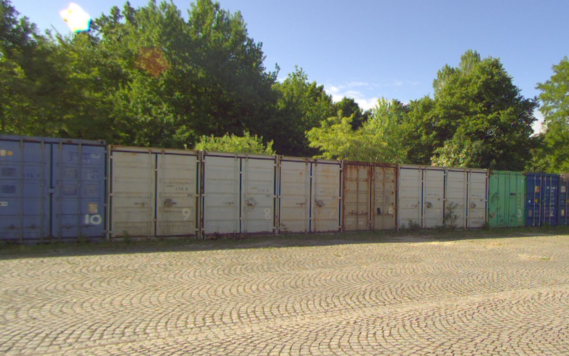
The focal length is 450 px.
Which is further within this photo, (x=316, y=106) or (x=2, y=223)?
(x=316, y=106)

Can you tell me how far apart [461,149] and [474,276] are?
3173 centimetres

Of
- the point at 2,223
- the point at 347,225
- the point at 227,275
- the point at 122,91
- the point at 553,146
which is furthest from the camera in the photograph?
the point at 553,146

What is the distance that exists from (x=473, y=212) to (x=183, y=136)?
1858 cm

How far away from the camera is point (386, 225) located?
1648 cm

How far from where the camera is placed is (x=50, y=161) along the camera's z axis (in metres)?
12.4

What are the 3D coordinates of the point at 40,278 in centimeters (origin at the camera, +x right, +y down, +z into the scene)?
(-395, 159, 791)

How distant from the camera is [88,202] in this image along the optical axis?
12.7 m

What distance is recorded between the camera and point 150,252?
427 inches

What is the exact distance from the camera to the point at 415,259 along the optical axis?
9873mm

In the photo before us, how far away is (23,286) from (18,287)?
6 cm

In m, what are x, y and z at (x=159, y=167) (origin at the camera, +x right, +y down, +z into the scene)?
(-3.51, -0.27, 13.43)

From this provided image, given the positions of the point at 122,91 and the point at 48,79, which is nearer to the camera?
the point at 48,79

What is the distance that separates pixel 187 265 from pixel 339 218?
24.7 ft

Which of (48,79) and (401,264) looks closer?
(401,264)

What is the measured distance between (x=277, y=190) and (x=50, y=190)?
6167 millimetres

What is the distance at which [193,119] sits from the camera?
3107 cm

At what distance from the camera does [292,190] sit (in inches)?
592

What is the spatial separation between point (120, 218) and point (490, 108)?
36025 mm

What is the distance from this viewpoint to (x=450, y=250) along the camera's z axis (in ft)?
39.2

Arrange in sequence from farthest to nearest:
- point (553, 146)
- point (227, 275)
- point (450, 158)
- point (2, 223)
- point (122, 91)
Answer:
1. point (553, 146)
2. point (450, 158)
3. point (122, 91)
4. point (2, 223)
5. point (227, 275)

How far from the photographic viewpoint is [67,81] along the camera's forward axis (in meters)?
29.0

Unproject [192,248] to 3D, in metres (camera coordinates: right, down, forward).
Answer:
(-2.25, 1.69, 11.46)
